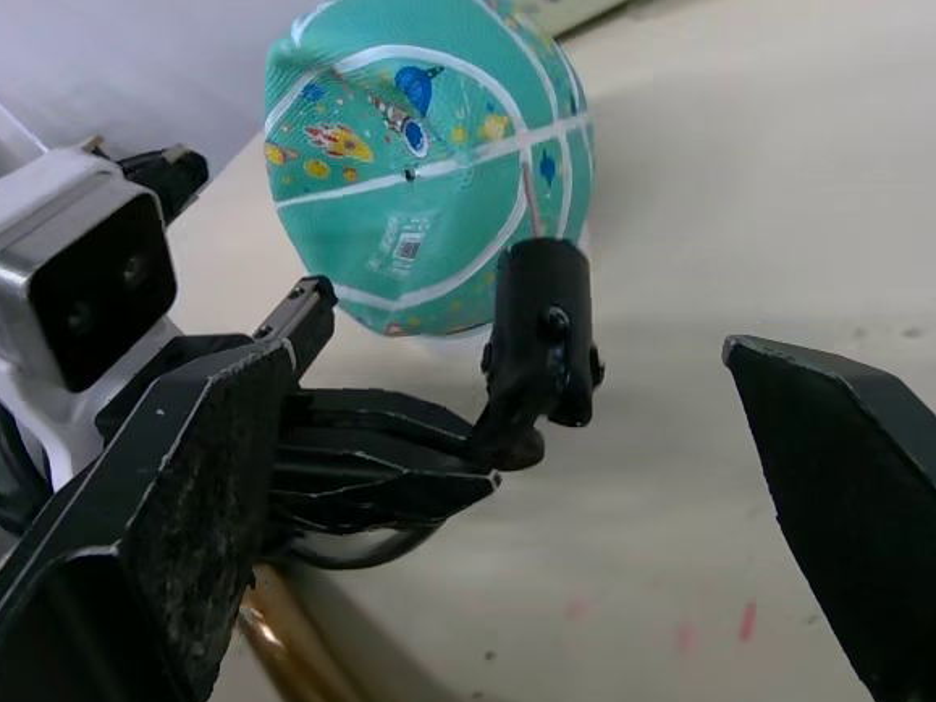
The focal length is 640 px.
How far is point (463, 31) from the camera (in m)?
0.244
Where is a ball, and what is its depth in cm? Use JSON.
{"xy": [425, 114], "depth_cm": 24.8}
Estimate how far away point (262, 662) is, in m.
0.261
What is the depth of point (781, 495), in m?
0.089
